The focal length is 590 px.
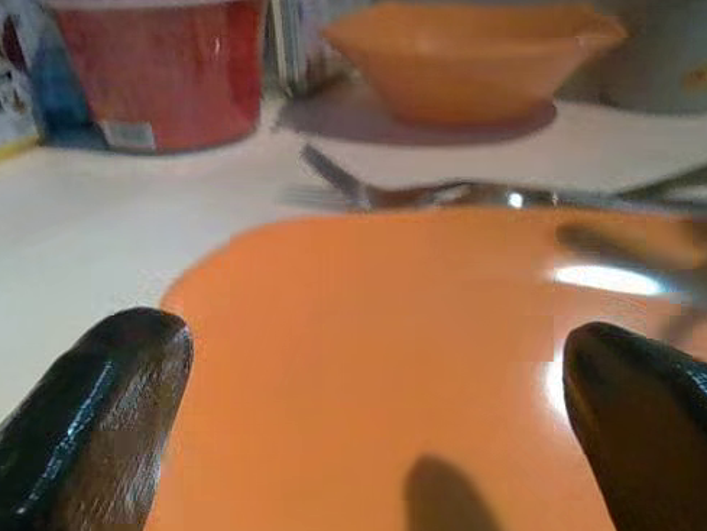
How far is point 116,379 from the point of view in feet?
0.231

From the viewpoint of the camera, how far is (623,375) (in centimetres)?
8.3

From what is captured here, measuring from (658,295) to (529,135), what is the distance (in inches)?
7.88

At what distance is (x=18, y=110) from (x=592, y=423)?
0.365 m

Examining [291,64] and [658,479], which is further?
[291,64]

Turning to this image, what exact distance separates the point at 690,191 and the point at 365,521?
251 millimetres

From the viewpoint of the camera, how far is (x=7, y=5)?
0.332 m

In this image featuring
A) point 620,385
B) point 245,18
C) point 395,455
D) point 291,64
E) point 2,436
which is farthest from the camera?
point 291,64

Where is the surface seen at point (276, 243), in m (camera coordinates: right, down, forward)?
(-0.026, -0.007, 0.202)

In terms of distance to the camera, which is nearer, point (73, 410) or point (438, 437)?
point (73, 410)

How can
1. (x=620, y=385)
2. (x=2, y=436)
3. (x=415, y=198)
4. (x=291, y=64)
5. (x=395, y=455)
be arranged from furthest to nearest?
(x=291, y=64) → (x=415, y=198) → (x=395, y=455) → (x=620, y=385) → (x=2, y=436)

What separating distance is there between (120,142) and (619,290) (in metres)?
0.278

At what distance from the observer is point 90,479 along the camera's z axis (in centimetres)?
6.2

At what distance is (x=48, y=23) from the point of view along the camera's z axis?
0.354m

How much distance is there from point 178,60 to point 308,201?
0.113m

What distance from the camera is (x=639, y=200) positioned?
274 mm

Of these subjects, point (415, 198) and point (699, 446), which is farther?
point (415, 198)

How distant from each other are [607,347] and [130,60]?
11.72 inches

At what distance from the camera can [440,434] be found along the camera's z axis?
13.4 cm

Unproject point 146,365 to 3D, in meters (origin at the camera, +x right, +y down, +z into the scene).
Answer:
(-0.028, 0.014, 0.079)

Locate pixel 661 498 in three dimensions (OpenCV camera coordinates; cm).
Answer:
(3.8, 2.9, 7.3)

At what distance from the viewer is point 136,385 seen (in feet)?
0.244

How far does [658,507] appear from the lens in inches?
2.89
